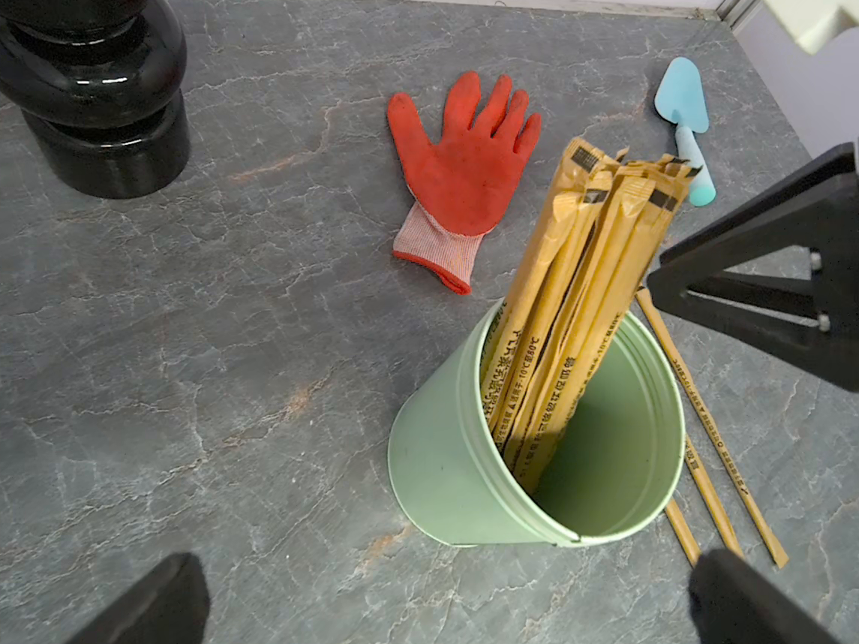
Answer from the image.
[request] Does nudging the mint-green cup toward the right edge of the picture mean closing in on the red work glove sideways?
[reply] no
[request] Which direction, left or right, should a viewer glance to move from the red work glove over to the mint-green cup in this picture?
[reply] right
